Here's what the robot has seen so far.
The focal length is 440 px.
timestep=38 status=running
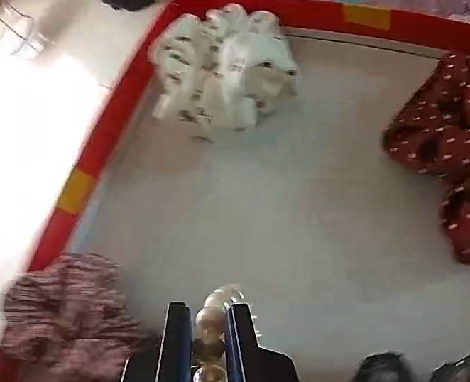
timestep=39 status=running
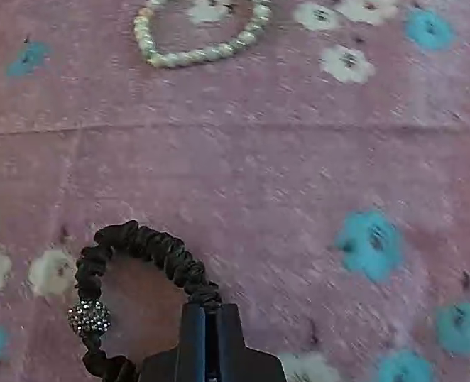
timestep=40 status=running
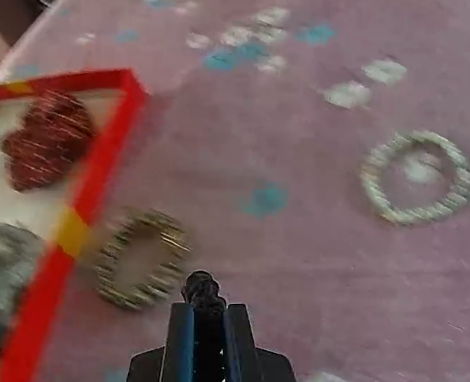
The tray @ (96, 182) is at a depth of 28.0 centimeters.
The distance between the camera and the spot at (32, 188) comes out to 30.7 centimeters.
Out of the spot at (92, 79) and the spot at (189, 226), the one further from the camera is the spot at (92, 79).
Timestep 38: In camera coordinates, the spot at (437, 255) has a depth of 17.1 centimeters.
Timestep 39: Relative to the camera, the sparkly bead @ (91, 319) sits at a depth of 13.3 centimeters.
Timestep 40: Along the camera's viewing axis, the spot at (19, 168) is 28.4 centimeters out.
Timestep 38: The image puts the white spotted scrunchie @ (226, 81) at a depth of 19.3 centimeters.
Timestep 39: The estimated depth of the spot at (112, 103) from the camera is 17.1 centimeters.
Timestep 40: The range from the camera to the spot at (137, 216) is 26.5 centimeters.
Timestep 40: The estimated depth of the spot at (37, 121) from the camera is 30.4 centimeters.
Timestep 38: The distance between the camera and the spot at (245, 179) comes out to 21.6 centimeters.
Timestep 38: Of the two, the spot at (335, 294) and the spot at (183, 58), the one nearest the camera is the spot at (335, 294).
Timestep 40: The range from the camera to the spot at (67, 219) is 25.4 centimeters.
